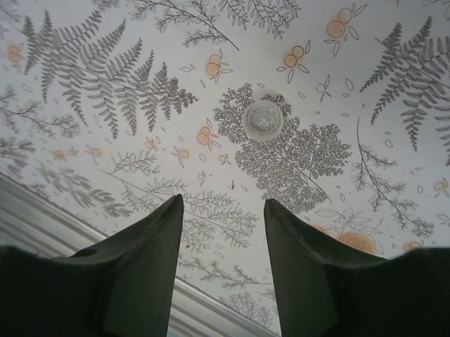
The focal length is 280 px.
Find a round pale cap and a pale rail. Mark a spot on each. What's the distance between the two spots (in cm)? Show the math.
Round pale cap: pixel (264, 119), depth ≈ 23.1 cm
Pale rail: pixel (42, 217), depth ≈ 31.6 cm
Difference across the image ≈ 26.3 cm
Depth difference = 31.6 − 23.1 = 8.5 cm
Distance = √(difference across the image² + depth difference²) = √(26.3² + 8.5²) = 27.6 cm
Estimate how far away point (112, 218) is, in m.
0.300
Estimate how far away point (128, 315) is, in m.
0.069
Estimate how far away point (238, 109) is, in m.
0.231
